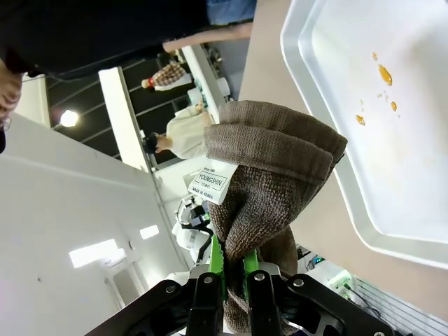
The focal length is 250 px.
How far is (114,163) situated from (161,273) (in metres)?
2.121

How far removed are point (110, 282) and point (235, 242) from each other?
3.037 meters

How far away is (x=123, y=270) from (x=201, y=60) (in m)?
2.691

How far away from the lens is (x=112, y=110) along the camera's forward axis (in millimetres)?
5705

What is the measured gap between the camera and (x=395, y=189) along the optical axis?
10.62 inches

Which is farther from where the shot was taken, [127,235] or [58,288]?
[127,235]

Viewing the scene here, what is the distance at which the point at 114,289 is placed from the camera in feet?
8.433

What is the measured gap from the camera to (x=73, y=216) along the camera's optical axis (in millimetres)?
2477

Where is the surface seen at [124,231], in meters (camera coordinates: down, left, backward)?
(0.871, 1.505, -3.591)

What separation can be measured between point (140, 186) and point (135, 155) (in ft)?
2.864

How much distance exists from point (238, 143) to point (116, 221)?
3.759 m

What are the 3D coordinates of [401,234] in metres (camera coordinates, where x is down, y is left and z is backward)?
(0.083, -0.239, -0.279)

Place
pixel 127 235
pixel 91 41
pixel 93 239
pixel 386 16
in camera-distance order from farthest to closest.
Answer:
pixel 127 235 > pixel 93 239 > pixel 91 41 > pixel 386 16

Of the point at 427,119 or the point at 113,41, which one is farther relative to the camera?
the point at 113,41

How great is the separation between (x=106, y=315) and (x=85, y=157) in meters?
2.189

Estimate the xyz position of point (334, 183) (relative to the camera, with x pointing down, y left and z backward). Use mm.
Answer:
(19, -207, -452)

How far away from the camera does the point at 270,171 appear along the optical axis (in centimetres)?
11.3

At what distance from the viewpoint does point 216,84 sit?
1.963m

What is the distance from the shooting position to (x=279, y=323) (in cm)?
7.4

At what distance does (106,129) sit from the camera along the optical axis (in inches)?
220.92

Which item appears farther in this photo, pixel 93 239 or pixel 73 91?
pixel 73 91

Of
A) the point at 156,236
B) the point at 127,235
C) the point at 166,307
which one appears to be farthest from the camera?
the point at 156,236

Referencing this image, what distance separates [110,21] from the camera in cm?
42.9
